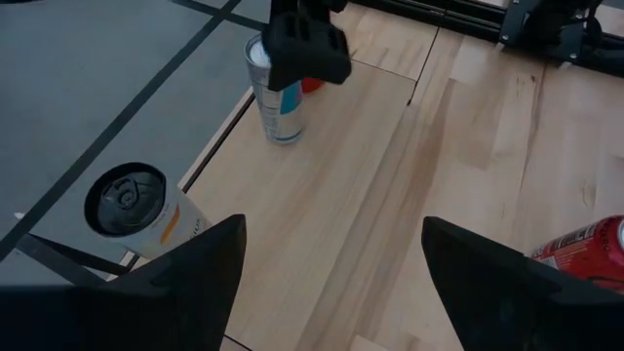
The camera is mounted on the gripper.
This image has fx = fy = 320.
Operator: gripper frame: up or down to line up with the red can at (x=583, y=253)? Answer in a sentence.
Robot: For pointing at the red can at (x=583, y=253), the required vertical shift in the end effector's frame is down.
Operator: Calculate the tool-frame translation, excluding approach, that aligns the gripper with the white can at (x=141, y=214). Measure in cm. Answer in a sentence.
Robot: To line the gripper up with the white can at (x=141, y=214) in its own frame, it should move 12.2 centimetres to the left and 3.6 centimetres down.
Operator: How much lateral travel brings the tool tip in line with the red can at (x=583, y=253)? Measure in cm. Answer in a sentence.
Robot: That's 24.9 centimetres to the right.
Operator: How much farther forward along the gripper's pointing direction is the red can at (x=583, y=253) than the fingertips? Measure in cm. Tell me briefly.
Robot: 16.2 centimetres forward.
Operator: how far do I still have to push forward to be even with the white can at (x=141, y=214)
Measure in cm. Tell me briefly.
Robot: 8.6 centimetres ahead.
